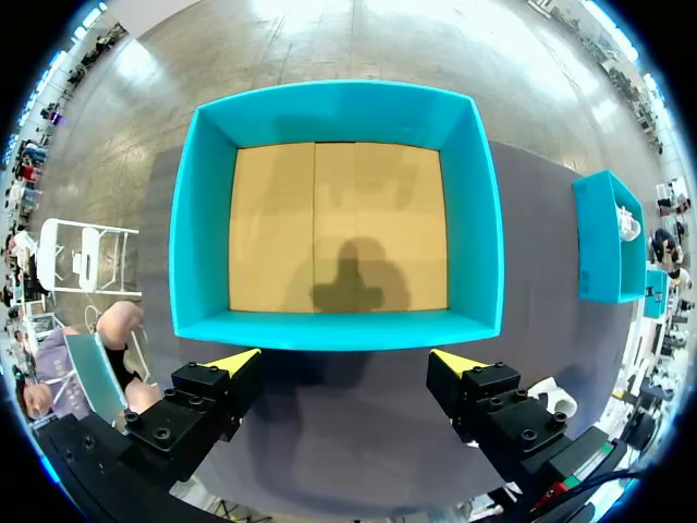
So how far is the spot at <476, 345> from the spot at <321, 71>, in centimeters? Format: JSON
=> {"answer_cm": 147}
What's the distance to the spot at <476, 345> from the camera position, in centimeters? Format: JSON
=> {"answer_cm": 35}
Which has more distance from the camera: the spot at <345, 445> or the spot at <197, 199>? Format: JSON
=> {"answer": "spot at <345, 445>"}
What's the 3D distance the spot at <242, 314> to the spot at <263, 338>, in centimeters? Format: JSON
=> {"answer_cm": 13}
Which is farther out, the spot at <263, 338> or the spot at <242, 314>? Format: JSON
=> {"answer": "spot at <242, 314>"}
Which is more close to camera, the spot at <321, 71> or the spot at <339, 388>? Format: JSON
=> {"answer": "spot at <339, 388>"}
